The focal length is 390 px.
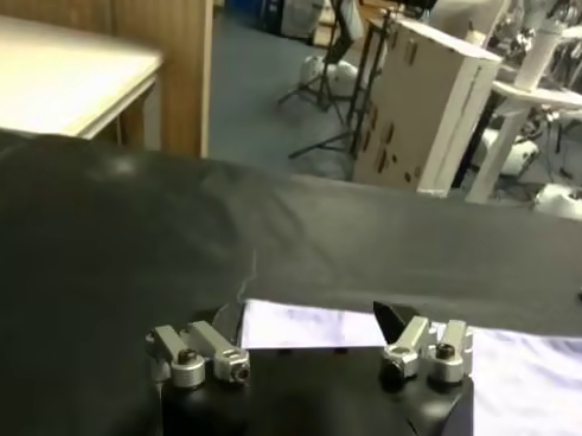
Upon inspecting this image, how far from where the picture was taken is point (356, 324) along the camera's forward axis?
0.303 metres

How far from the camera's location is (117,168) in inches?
17.00

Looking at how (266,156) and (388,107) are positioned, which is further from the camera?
(266,156)

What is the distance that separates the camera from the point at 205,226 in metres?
0.376

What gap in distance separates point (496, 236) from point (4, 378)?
1.559 feet

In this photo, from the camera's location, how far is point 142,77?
0.795 meters

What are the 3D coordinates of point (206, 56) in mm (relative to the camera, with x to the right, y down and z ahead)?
(-190, -365, 876)

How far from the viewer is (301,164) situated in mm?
2389

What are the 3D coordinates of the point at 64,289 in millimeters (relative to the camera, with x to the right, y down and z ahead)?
(-168, 53, 285)

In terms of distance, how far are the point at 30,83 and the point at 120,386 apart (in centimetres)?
58.8

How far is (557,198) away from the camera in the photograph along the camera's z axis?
1935 millimetres

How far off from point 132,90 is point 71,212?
46.8cm

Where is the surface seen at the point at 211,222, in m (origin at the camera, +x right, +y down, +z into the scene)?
(-0.078, 0.004, 0.383)

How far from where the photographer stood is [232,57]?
13.803 ft

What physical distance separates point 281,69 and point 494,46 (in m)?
2.223

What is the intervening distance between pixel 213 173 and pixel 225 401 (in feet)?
1.142

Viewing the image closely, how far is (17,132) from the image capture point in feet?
1.523

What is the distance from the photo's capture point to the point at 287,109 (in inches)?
123.69

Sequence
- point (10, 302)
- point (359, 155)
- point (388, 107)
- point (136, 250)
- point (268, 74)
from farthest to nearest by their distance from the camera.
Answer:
point (268, 74), point (359, 155), point (388, 107), point (136, 250), point (10, 302)

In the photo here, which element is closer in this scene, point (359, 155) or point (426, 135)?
point (426, 135)

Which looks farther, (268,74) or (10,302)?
(268,74)

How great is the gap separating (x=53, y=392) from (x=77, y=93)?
53.9cm

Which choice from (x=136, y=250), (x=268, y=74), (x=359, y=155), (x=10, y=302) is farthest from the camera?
(x=268, y=74)
